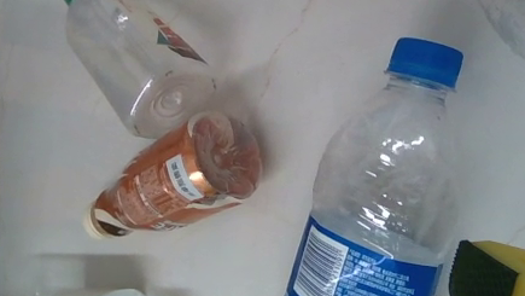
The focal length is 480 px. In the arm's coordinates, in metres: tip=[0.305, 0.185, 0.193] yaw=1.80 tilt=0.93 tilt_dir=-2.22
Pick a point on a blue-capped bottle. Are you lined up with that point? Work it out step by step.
Blue-capped bottle: at (378, 237)
Going straight down, the gripper lands at: (453, 220)
Error right in the image ≈ -0.023 m
Error up in the image ≈ -0.006 m
Image right, in the arm's axes = (cos(yaw), sin(yaw)) = (cos(1.80), sin(1.80)) = (-0.227, 0.974)
Image up, in the arm's axes = (-sin(yaw), cos(yaw)) = (-0.974, -0.227)
Move = error right × image right + error up × image up = -0.023 × (-0.227, 0.974) + (-0.006) × (-0.974, -0.227) = (0.011, -0.021) m
New position = tip + move = (0.305, 0.185) + (0.011, -0.021) = (0.316, 0.164) m
Length of the move = √(0.011² + (-0.021)²) = 0.024 m
Lined up (within 0.02 m)? 0.024 ≥ 0.02, so no
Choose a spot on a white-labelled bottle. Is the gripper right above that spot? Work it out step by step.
White-labelled bottle: at (150, 74)
Going straight down, the gripper lands at: (453, 220)
Error right in the image ≈ -0.152 m
Error up in the image ≈ 0.083 m
Image right, in the arm's axes = (cos(yaw), sin(yaw)) = (cos(1.80), sin(1.80)) = (-0.227, 0.974)
Image up, in the arm's axes = (-sin(yaw), cos(yaw)) = (-0.974, -0.227)
Move = error right × image right + error up × image up = -0.152 × (-0.227, 0.974) + 0.083 × (-0.974, -0.227) = (-0.046, -0.167) m
New position = tip + move = (0.305, 0.185) + (-0.046, -0.167) = (0.259, 0.018) m
Length of the move = √((-0.046)² + (-0.167)²) = 0.173 m
Lined up (within 0.02 m)? 0.173 ≥ 0.02, so no
